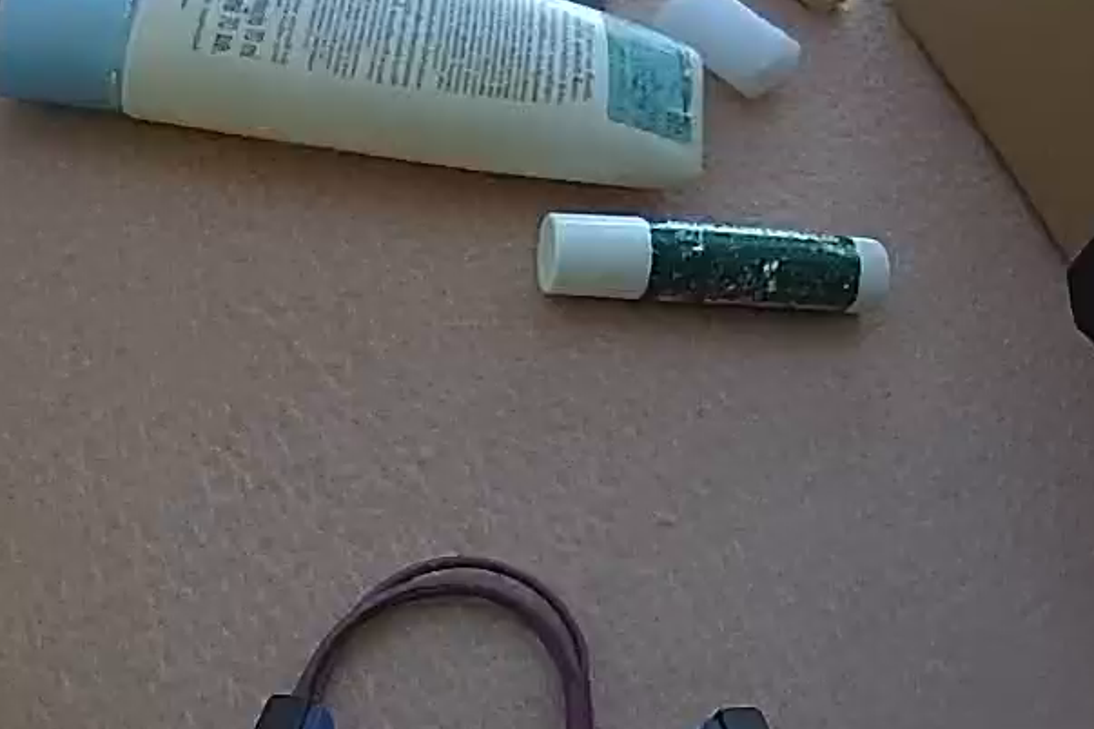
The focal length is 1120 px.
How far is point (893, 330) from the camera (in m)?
0.227
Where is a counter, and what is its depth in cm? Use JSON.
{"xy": [184, 470], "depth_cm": 18.3}
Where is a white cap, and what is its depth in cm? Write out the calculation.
Location: (597, 258)
Edges: (537, 252), (651, 259)
Size in the image = sqrt((651 - 537)^2 + (259 - 252)^2) = 114 px
Real size ≈ 2.1 cm
Depth = focal length * real size / size in the image = 1120 * 2.1 / 114 = 20.6 cm
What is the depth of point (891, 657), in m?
0.195
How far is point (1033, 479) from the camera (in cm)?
21.9
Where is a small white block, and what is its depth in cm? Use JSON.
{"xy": [737, 38], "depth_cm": 24.0}
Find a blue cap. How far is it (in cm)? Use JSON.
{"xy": [347, 53], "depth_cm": 19.7}
